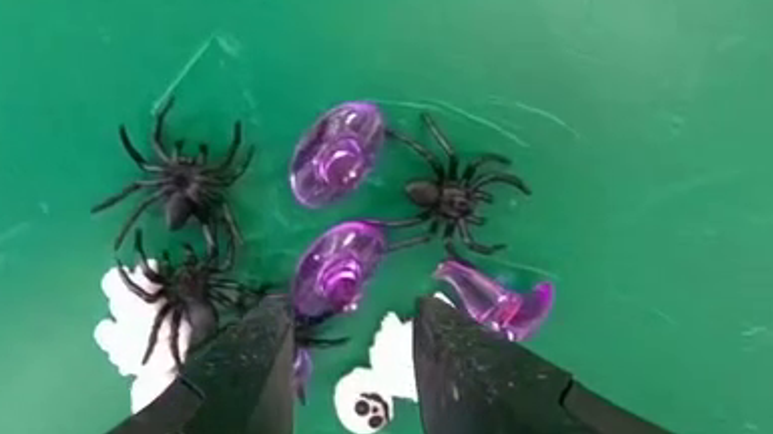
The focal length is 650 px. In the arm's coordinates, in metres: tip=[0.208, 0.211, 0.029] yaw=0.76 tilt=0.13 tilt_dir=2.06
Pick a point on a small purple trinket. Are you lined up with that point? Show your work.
Small purple trinket: pixel (334, 157)
Spot straight below the gripper: (341, 273)
Error right in the picture ≈ -0.001 m
Error up in the picture ≈ 0.024 m
Picture right, in the arm's axes = (cos(yaw), sin(yaw)) = (cos(0.76), sin(0.76)) = (0.725, 0.689)
Picture up, in the arm's axes = (-sin(yaw), cos(yaw)) = (-0.689, 0.725)
Move = error right × picture right + error up × picture up = -0.001 × (0.725, 0.689) + 0.024 × (-0.689, 0.725) = (-0.017, 0.017) m
Goal = tip + move = (0.208, 0.211) + (-0.017, 0.017) = (0.191, 0.228) m
Length of the move = √((-0.017)² + 0.017²) = 0.024 m
Lined up (within 0.02 m)? 0.024 ≥ 0.02, so no
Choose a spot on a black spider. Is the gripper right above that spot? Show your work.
Black spider: pixel (191, 183)
Spot straight below the gripper: (341, 273)
Error right in the picture ≈ -0.030 m
Error up in the picture ≈ 0.019 m
Picture right, in the arm's axes = (cos(yaw), sin(yaw)) = (cos(0.76), sin(0.76)) = (0.725, 0.689)
Picture up, in the arm's axes = (-sin(yaw), cos(yaw)) = (-0.689, 0.725)
Move = error right × picture right + error up × picture up = -0.030 × (0.725, 0.689) + 0.019 × (-0.689, 0.725) = (-0.035, -0.007) m
Goal = tip + move = (0.208, 0.211) + (-0.035, -0.007) = (0.173, 0.204) m
Length of the move = √((-0.035)² + (-0.007)²) = 0.036 m
Lined up (within 0.02 m)? 0.036 ≥ 0.02, so no
